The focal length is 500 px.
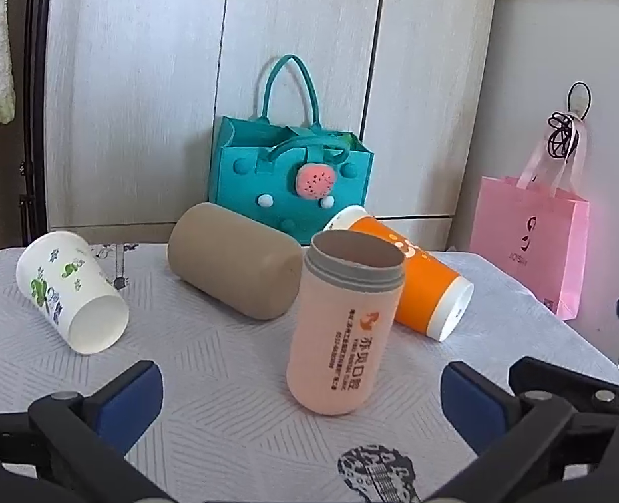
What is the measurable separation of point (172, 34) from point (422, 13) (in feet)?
1.926

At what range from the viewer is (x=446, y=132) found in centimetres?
124.3

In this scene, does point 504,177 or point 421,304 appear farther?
point 504,177

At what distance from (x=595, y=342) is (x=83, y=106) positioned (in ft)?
3.762

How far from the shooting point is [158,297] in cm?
42.1

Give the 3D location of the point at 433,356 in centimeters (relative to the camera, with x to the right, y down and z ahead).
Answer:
(10.6, 8.9, 40.9)

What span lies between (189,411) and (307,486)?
9.3 cm

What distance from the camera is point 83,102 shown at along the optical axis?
0.875m

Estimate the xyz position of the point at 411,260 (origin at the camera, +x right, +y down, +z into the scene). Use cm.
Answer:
(8.9, 0.8, 43.1)

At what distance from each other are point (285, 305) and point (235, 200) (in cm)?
50.0

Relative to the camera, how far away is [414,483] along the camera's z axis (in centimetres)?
27.6

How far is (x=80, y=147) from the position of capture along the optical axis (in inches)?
35.74

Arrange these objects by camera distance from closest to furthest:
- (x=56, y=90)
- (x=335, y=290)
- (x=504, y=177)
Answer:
(x=335, y=290), (x=56, y=90), (x=504, y=177)

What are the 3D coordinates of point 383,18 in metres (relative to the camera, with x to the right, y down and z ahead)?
(0.170, -0.532, 1.040)

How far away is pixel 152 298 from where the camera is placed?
420 mm

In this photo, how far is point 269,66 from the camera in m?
0.993

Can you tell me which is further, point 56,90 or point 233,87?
point 233,87

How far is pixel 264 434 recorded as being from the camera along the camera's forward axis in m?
0.299

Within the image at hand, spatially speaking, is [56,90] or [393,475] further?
[56,90]

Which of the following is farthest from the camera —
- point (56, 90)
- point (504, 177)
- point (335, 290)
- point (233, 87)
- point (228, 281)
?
point (504, 177)

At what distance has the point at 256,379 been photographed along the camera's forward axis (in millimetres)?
347

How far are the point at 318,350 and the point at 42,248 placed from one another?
221 mm

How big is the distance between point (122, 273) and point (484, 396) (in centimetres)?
40.0
